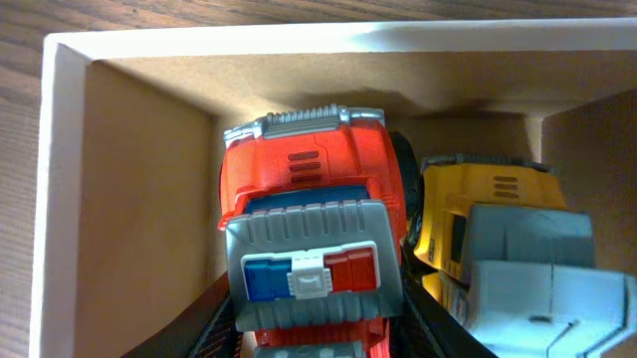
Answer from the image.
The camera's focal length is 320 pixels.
Tell me whether the spot at 565,123 is closer to the camera than the red truck @ 310,189. Answer yes or no.

no

For this image, determine the depth of the yellow truck @ 478,215.

10.6 centimeters

I'd like the distance from the camera to the spot at 584,47.

8.5 centimeters

Which of the two, the spot at 185,227 or the spot at 256,53, is further from the camera?

the spot at 185,227

Judge whether the spot at 306,210 lies more than 5 centimeters away from the camera. Answer yes or no.

yes

Find the distance between the spot at 157,113 and the camera.

13.7 centimeters

Depth to the spot at 434,184, please.

13.3 centimeters

